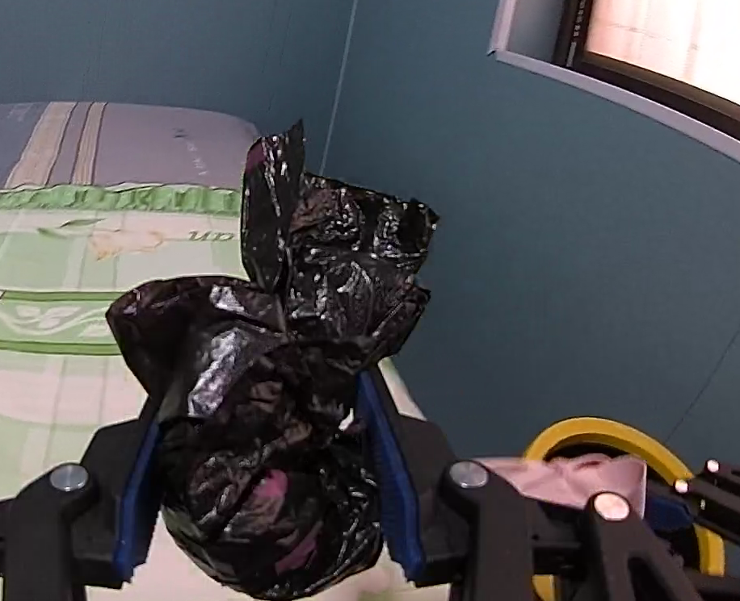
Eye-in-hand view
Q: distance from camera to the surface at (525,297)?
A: 33 in
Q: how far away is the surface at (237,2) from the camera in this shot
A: 52 in
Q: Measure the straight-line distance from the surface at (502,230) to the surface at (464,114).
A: 11 in
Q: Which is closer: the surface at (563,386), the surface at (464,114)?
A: The surface at (563,386)
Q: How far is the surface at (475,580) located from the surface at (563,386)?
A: 30 in
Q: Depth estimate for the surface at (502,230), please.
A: 36 in
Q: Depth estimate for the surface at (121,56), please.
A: 50 in
